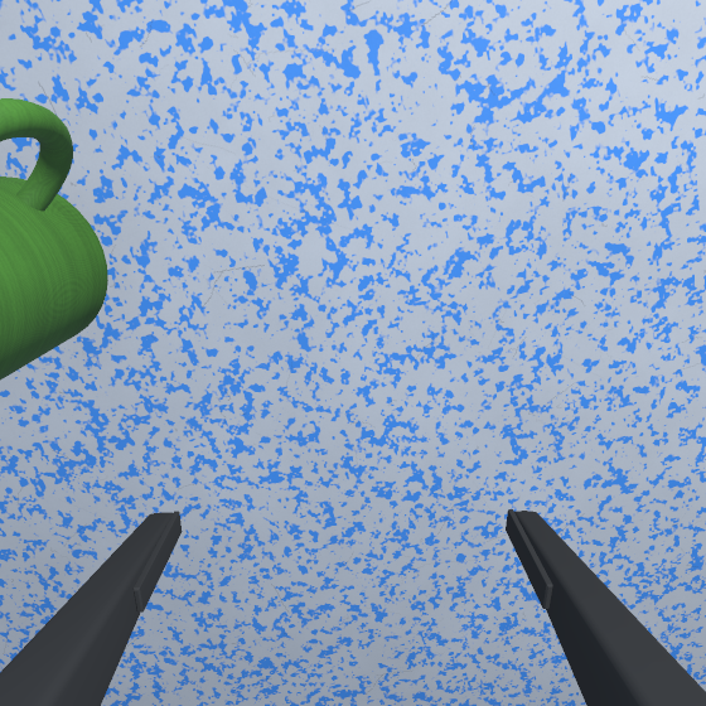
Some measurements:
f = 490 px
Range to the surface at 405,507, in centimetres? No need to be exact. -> around 26 centimetres
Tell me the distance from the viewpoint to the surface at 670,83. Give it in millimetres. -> around 197 millimetres
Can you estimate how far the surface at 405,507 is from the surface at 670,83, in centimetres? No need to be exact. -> around 22 centimetres
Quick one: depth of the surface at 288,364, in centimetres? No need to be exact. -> around 23 centimetres
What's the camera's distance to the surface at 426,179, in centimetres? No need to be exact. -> around 20 centimetres
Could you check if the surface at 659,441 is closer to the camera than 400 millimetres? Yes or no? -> yes
